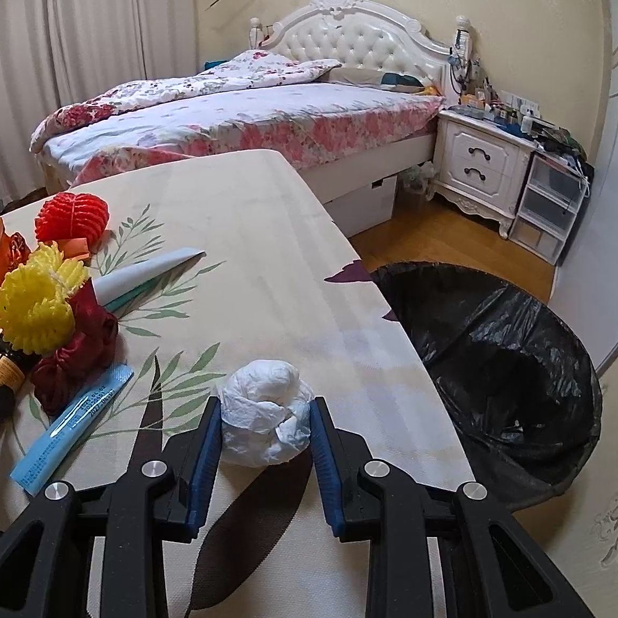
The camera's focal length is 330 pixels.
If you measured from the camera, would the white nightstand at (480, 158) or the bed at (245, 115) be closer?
the bed

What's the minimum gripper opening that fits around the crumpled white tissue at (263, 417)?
3.1 centimeters

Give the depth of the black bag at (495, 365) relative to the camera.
29.5 centimeters

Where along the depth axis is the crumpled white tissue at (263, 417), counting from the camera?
10.8 centimeters

